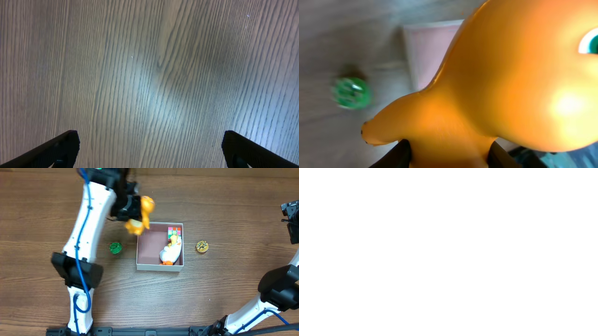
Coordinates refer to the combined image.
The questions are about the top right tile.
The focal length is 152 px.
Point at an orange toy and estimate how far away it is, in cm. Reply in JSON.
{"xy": [495, 84], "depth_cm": 6.5}
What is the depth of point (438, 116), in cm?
7.3
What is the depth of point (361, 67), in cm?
26.1
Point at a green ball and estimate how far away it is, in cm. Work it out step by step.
Position in the image: (350, 92)
Opposite edges: (350, 77), (352, 109)
Apparent size = sqrt((352 - 350)^2 + (109 - 77)^2) = 32 px
Physical size: about 5.4 cm
Distance from the camera = focal length * physical size / apparent size = 152 * 5.4 / 32 = 25.7 cm
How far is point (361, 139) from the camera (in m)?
0.309
